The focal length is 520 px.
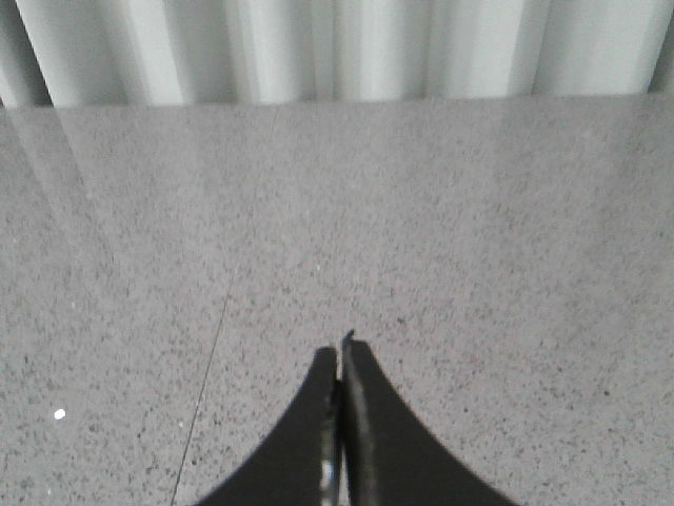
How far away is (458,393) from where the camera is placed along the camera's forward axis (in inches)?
11.98

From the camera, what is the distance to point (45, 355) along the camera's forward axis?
336 millimetres

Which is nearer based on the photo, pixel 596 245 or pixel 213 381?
pixel 213 381

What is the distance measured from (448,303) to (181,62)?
43.9cm

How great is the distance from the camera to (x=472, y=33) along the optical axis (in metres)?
0.602

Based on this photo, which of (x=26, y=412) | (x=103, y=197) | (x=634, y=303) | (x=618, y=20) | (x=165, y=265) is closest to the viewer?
(x=26, y=412)

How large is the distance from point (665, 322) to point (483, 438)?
0.523 ft

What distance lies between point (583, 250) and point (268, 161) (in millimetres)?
302

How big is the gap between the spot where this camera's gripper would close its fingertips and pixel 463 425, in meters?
0.198

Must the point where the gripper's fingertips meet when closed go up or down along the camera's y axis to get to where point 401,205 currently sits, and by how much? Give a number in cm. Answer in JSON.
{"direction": "up", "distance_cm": 6.4}

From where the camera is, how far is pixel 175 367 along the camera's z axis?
326 millimetres

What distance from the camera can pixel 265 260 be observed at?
0.405 meters

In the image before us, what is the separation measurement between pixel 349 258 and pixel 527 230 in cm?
14.9

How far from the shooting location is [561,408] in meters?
0.295

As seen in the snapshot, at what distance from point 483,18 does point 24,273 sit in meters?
0.524

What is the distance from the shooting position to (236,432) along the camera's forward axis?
289 millimetres

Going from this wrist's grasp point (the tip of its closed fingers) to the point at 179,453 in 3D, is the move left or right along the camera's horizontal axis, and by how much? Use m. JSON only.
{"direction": "left", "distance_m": 0.086}

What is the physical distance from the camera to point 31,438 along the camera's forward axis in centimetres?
29.0

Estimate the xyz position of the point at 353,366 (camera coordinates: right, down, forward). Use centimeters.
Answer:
(0.4, 2.4, 9.9)

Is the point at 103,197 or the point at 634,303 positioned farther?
the point at 103,197

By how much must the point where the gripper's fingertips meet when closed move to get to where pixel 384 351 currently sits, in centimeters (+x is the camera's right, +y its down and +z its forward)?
(3.0, 3.9, 21.4)

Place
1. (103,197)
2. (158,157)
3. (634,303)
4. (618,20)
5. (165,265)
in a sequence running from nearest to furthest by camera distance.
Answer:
1. (634,303)
2. (165,265)
3. (103,197)
4. (158,157)
5. (618,20)

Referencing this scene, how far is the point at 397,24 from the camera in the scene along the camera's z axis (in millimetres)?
586

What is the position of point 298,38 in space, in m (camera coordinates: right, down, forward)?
(-0.040, -0.232, 0.599)

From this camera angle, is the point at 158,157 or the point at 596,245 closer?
the point at 596,245

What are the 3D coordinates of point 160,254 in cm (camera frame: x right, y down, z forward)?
(-13.8, 1.1, 41.5)

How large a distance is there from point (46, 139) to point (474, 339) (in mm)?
509
